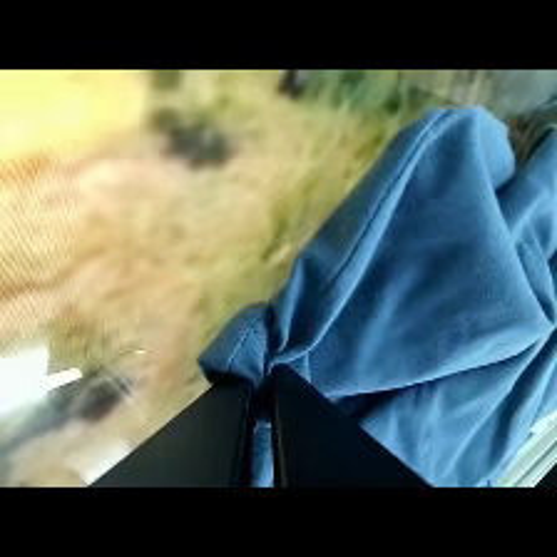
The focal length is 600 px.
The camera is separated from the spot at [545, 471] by 71.1 centimetres.
